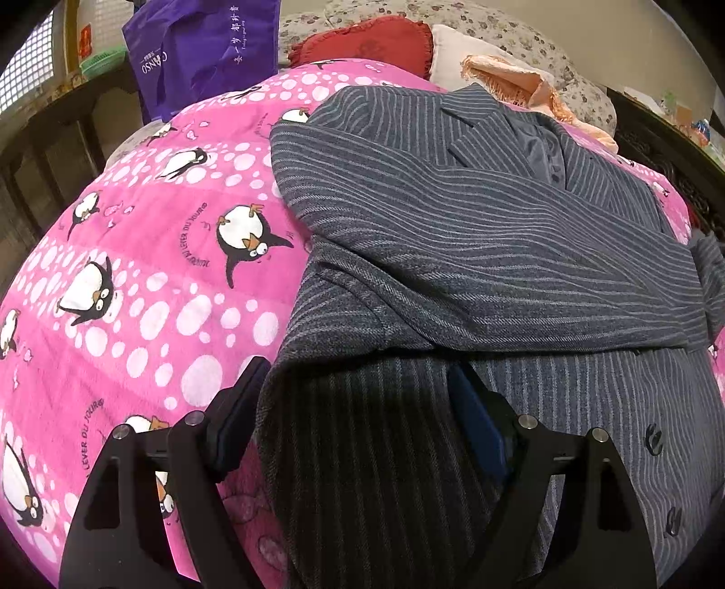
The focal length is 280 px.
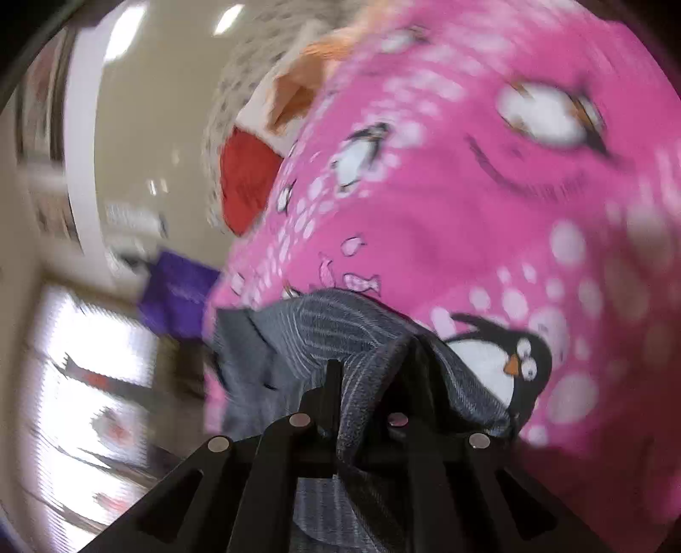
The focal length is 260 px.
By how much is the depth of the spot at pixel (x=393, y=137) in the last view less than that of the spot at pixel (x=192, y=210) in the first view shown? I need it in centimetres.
4.6cm

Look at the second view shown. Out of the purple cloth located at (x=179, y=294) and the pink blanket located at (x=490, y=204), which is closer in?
the pink blanket

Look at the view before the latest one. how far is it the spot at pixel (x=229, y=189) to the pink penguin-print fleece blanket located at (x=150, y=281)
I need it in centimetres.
8.3cm

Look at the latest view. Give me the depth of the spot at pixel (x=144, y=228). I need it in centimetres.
136.4cm

